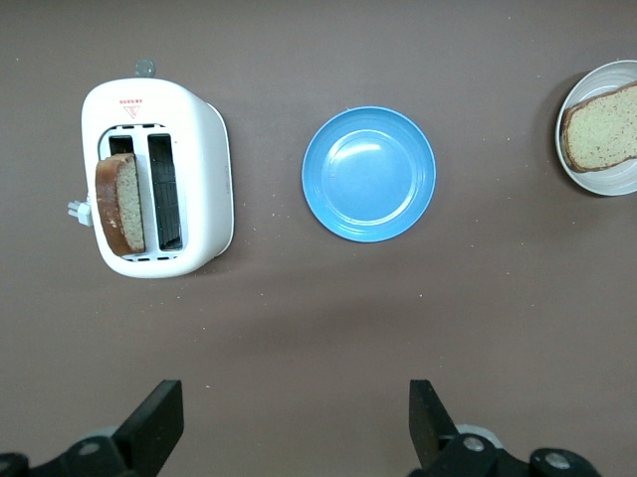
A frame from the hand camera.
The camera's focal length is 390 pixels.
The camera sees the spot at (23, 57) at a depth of 54.4 centimetres.
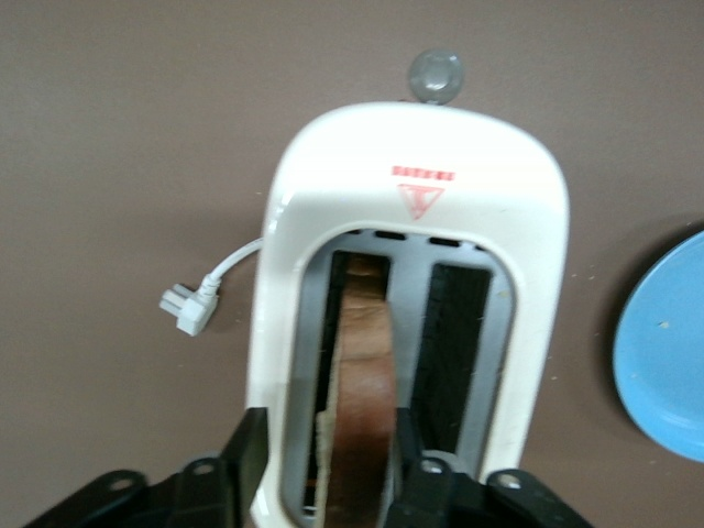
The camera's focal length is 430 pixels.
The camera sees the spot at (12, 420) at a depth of 37.6 centimetres.
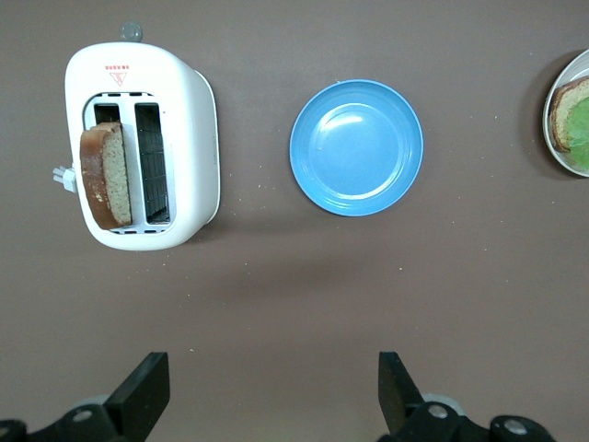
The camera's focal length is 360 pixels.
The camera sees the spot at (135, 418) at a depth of 12.0 centimetres.
